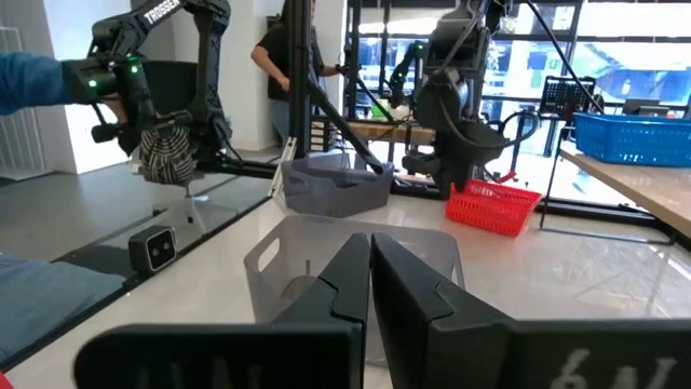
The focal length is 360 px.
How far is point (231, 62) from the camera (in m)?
3.61
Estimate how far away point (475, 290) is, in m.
0.43
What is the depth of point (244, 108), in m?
3.75
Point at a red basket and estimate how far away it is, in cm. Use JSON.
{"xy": [492, 206], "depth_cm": 60.3}
